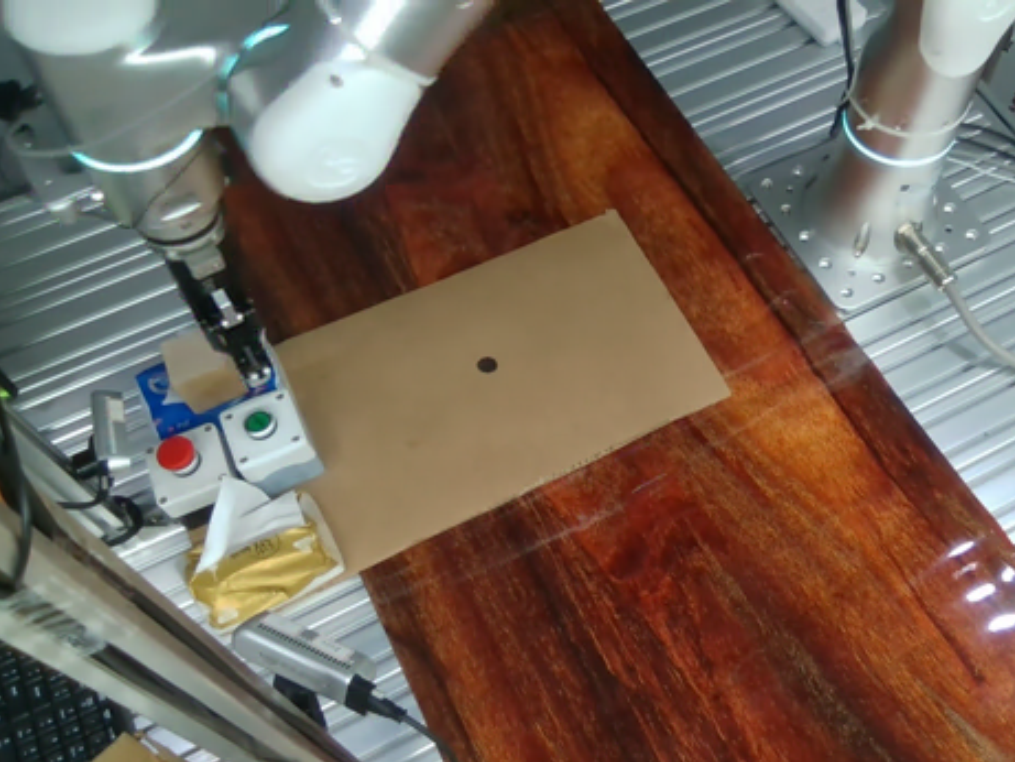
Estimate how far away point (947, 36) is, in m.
0.916
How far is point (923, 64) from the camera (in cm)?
96.0
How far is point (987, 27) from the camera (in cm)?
92.4
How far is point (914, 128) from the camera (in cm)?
103.4
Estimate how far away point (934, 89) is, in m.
0.986
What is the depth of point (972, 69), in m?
0.979
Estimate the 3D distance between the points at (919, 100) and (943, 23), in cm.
10.8
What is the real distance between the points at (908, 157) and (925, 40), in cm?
16.2
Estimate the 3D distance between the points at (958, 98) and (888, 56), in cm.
8.8
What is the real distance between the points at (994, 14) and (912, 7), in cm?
7.3
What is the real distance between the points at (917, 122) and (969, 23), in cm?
13.2
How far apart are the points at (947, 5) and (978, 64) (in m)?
0.118
